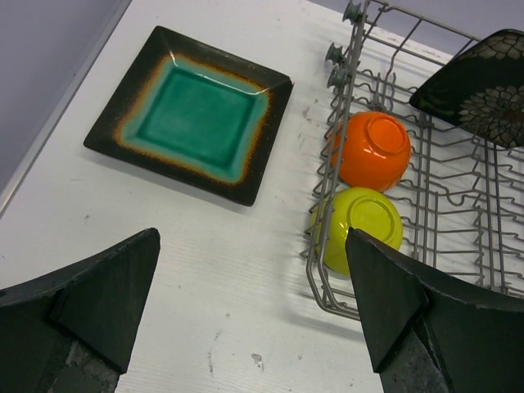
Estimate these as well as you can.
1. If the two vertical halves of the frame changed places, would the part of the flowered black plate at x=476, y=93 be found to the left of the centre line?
Yes
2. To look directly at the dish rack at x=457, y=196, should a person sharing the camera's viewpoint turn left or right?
Right
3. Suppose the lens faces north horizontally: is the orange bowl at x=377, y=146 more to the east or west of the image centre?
East
